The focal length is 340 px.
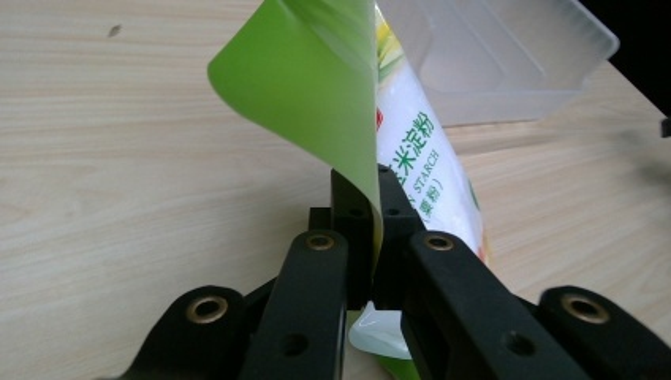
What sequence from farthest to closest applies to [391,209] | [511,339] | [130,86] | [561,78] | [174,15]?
[561,78], [174,15], [130,86], [391,209], [511,339]

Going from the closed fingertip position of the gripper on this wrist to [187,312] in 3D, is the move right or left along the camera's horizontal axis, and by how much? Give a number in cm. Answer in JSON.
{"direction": "left", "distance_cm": 3.5}

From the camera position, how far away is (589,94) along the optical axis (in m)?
0.466

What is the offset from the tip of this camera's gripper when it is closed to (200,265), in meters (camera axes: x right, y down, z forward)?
(-0.083, 0.039, 0.074)

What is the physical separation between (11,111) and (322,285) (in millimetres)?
235

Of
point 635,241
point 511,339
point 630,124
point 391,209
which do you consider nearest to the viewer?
point 511,339

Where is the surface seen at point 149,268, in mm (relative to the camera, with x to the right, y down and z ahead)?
(-96, 40, 176)

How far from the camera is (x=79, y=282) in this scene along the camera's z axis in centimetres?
16.3

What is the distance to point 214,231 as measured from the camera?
0.198 meters

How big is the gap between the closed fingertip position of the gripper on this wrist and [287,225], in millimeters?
112

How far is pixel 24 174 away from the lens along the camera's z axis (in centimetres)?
18.0

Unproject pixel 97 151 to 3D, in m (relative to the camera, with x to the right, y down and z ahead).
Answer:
(-0.140, -0.023, 0.200)

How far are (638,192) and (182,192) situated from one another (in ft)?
1.491

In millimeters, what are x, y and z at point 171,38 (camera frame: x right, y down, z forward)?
(-129, -119, 268)

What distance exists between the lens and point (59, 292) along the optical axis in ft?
0.521

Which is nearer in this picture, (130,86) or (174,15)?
(130,86)

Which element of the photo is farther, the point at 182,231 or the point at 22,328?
the point at 182,231

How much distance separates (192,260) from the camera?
0.185 m

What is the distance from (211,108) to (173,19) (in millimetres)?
101

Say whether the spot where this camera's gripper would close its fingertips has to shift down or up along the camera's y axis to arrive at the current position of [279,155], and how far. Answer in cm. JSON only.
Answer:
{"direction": "up", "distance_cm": 2.6}

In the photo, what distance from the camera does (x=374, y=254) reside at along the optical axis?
0.286 feet

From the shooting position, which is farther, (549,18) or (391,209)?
(549,18)

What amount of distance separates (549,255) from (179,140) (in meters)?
0.291

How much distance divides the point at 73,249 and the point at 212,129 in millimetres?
107

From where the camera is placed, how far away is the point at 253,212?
21.2 centimetres

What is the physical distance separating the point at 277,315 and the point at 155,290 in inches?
5.67

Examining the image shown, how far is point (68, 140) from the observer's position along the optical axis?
0.198 m
